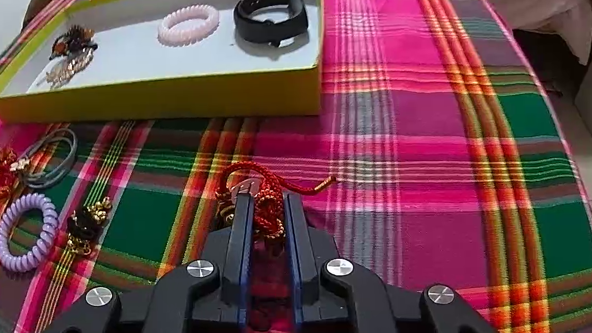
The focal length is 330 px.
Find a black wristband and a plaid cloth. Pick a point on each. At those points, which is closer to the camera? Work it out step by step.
Black wristband: at (254, 30), depth ≈ 22.0 cm
Plaid cloth: at (438, 133), depth ≈ 15.4 cm
Depths: 15.4 < 22.0
Answer: plaid cloth
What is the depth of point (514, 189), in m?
0.12
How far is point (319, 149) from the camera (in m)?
0.16
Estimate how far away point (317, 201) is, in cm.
14.3
